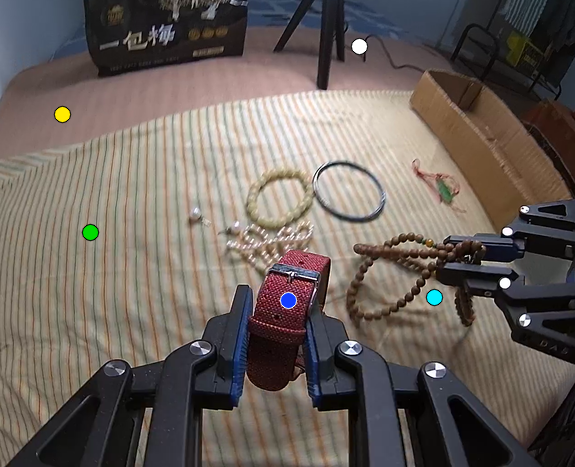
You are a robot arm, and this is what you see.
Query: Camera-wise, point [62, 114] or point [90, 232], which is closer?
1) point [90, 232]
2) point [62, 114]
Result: 1)
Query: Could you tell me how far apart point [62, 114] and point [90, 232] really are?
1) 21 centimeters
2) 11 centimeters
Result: 1)
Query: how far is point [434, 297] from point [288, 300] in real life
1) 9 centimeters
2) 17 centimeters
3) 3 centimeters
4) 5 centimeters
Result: 2)
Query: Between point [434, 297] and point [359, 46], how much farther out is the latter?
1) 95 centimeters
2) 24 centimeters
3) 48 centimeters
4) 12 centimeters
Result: 2)
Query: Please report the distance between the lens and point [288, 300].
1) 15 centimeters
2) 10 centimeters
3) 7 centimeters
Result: 2)
